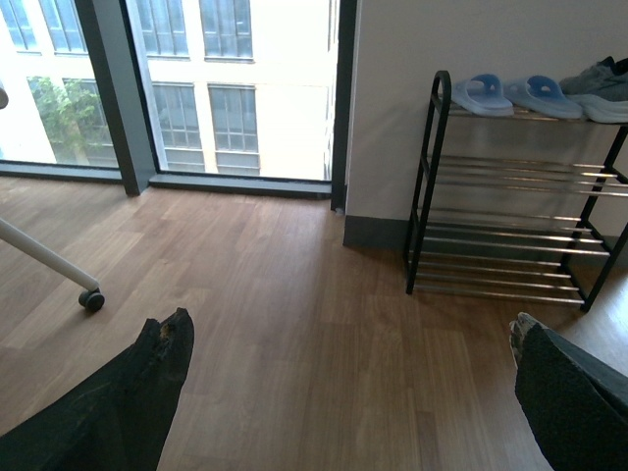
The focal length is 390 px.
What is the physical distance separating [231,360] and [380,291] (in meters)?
0.429

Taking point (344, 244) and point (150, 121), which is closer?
point (344, 244)

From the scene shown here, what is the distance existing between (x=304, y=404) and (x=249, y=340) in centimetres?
20.4

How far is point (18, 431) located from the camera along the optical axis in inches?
2.51

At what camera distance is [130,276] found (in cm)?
107.0

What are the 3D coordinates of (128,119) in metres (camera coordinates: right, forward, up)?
(-0.688, 1.443, 0.451)

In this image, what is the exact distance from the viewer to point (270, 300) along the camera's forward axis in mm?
1009

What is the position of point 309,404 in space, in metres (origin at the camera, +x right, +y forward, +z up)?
(-0.008, 0.767, -0.322)

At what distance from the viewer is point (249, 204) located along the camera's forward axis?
1.434m

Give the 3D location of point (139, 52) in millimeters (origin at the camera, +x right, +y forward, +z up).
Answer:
(-644, 1439, 697)

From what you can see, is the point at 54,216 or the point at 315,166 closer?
the point at 54,216

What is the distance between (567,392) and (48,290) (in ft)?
3.936

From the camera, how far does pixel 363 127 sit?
41.78 inches

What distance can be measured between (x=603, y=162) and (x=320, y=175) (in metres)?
1.010

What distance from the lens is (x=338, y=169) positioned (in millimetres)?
1374

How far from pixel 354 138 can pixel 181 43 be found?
2.873 ft

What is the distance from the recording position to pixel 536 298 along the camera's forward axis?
3.317ft

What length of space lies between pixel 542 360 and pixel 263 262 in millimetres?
1074

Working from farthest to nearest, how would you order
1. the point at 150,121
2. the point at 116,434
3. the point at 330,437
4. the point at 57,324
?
the point at 150,121
the point at 57,324
the point at 330,437
the point at 116,434

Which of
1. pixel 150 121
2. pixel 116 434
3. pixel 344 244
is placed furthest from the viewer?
pixel 150 121

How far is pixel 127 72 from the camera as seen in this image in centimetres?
140.3

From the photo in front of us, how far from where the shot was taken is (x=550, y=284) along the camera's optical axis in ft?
3.542

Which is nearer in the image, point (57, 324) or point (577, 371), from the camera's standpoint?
point (577, 371)
